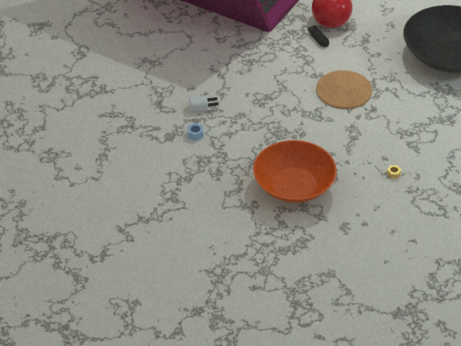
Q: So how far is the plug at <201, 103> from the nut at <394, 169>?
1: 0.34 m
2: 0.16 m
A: 1: 0.34 m
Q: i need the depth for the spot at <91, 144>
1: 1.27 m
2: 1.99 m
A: 2: 1.99 m
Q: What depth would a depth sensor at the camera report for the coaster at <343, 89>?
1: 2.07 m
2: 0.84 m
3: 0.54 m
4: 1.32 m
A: 1: 2.07 m
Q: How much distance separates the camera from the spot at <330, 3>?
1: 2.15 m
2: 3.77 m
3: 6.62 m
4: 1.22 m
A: 1: 2.15 m
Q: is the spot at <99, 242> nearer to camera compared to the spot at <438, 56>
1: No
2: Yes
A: 2: Yes
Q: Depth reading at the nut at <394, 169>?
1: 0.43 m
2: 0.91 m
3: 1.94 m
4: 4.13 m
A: 3: 1.94 m
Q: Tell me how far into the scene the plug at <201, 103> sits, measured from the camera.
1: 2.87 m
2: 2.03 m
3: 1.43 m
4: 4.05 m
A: 2: 2.03 m
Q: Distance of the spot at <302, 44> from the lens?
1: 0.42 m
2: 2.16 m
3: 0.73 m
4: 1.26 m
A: 2: 2.16 m
